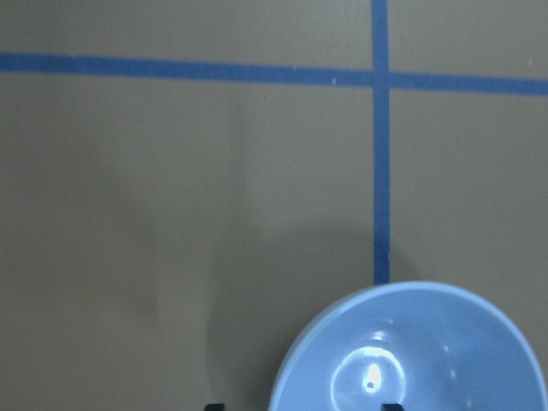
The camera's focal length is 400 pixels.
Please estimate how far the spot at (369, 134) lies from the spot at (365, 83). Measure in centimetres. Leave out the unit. 2.9
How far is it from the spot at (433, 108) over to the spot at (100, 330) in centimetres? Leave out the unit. 22.2
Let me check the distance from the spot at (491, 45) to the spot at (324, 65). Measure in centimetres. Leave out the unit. 10.2
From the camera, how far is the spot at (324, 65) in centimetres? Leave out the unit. 22.4
